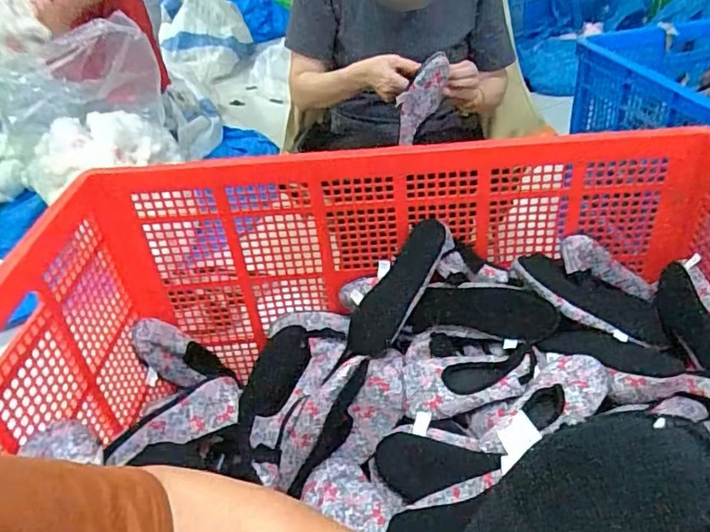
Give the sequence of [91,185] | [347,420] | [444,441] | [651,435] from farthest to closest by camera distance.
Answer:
[91,185]
[347,420]
[444,441]
[651,435]

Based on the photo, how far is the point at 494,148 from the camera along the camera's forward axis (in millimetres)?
890

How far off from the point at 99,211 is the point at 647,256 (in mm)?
953

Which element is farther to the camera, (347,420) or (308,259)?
(308,259)

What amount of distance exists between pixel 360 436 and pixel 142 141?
103.3 centimetres

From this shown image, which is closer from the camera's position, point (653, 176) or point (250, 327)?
point (653, 176)

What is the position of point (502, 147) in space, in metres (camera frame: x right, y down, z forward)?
(0.235, -0.186, 0.890)

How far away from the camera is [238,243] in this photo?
99.8cm

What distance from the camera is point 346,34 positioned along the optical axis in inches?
51.79

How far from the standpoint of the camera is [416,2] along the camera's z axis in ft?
4.46

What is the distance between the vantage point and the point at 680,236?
975 millimetres

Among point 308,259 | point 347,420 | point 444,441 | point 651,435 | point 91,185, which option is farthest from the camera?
point 308,259

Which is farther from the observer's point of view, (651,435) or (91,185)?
(91,185)

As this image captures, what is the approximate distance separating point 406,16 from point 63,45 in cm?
80.7

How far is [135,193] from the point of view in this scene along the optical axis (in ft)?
3.06

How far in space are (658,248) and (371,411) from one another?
0.62m

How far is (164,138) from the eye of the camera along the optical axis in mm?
1587

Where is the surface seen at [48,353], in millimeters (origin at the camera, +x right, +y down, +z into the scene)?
(-398, 117, 775)

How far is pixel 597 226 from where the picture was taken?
982 millimetres

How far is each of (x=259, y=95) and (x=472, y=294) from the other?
6.563ft

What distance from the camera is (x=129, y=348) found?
99.0cm

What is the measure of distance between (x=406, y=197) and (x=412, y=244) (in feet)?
0.28

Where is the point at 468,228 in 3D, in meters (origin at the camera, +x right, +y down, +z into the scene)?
(0.202, -0.063, 0.988)
